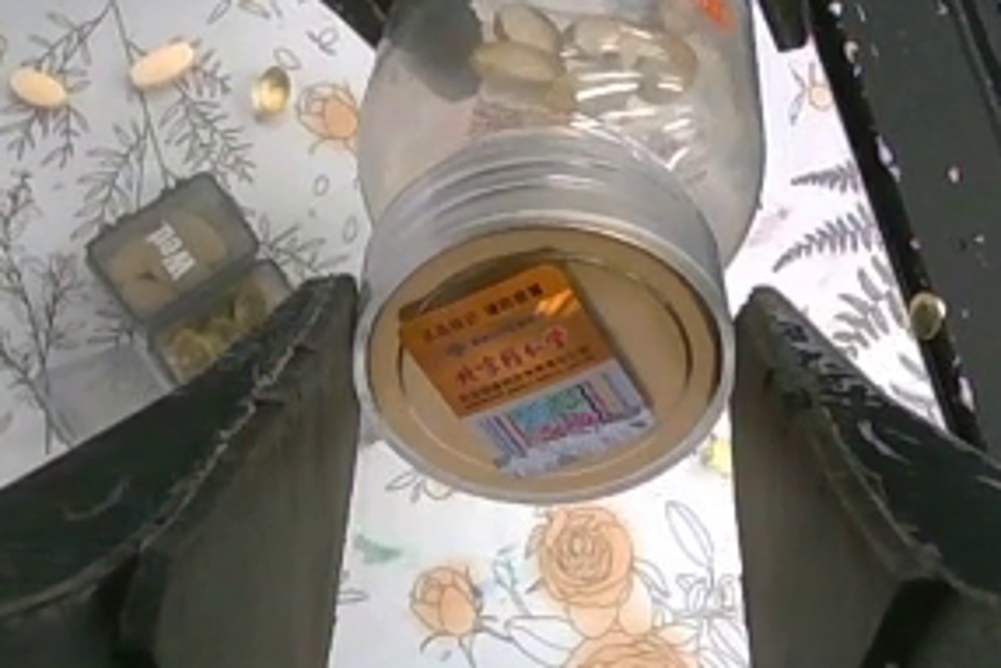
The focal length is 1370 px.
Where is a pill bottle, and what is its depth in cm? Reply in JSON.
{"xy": [565, 96], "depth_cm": 15.0}
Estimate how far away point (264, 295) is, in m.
0.368
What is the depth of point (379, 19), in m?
0.201
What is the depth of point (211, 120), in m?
0.393
